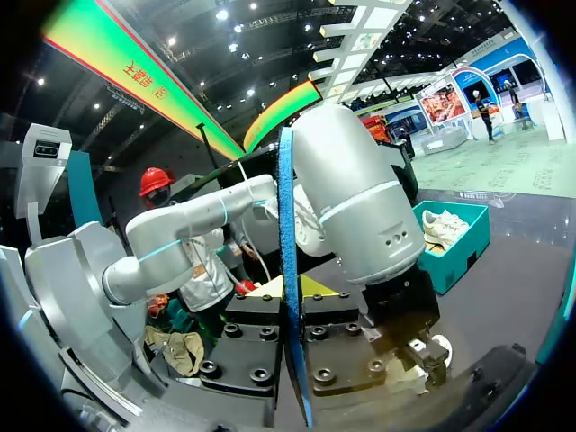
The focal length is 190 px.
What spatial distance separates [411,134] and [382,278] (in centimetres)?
798.0

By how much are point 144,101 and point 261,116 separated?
408.3 cm

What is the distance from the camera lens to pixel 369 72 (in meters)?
5.822

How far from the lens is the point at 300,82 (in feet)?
19.674

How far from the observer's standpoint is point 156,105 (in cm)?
399.1

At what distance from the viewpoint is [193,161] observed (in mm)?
5997

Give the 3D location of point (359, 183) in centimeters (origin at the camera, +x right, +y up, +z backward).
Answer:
(5.8, 2.1, -15.6)

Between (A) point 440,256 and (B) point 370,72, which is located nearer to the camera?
(A) point 440,256

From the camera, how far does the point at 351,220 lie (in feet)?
0.517

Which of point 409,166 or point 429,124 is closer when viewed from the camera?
point 409,166

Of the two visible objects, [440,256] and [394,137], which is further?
[394,137]

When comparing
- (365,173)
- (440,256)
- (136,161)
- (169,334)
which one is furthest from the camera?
(136,161)

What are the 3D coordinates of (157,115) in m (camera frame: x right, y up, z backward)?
(-4.339, 2.958, -4.512)

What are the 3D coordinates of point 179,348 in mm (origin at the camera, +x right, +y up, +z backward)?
(-1043, -1313, -1164)

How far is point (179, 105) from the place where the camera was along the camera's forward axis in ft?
14.784

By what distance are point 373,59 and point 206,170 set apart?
7.739 meters

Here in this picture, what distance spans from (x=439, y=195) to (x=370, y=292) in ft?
11.238

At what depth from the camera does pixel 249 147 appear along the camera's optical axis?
6.506m

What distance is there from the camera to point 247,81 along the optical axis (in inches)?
203.39

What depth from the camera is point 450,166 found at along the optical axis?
343.3 centimetres

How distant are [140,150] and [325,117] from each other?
26.074ft

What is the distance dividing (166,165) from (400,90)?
9.893 metres

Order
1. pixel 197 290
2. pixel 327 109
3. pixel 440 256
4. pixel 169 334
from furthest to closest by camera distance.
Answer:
pixel 169 334
pixel 197 290
pixel 440 256
pixel 327 109
